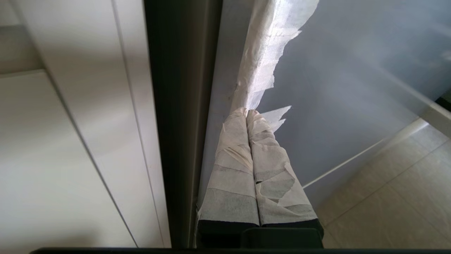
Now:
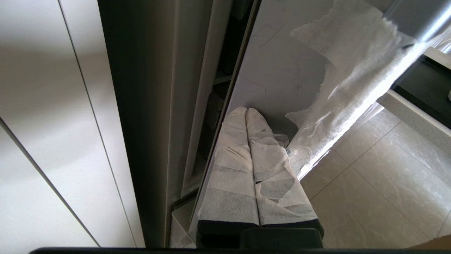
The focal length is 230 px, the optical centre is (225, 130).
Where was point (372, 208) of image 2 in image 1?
[413, 232]
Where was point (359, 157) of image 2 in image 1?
[398, 174]
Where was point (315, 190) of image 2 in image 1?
[346, 206]
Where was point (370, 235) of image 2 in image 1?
out of view
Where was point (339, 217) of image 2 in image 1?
[373, 237]
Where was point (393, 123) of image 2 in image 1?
[441, 140]
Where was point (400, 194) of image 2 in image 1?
[448, 220]
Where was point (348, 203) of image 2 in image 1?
[384, 223]
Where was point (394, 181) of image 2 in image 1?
[441, 204]
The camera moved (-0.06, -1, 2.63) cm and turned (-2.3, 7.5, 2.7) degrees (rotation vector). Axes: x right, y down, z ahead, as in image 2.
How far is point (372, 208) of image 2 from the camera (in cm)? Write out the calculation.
Same point in image 1: (413, 232)
Lens distortion: small
Without the rotation = (413, 232) rotated by (2.3, -7.5, -2.7) degrees = (369, 205)
Parallax in x = 369 − 372 = -3 px, too small to triangulate
Estimated depth ≈ 137.8 cm
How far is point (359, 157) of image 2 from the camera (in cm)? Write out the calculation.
Same point in image 1: (398, 174)
Lens distortion: small
Without the rotation = (398, 174) rotated by (2.3, -7.5, -2.7) degrees = (355, 154)
Parallax in x = 355 − 359 = -4 px, too small to triangulate
Estimated depth ≈ 162.0 cm
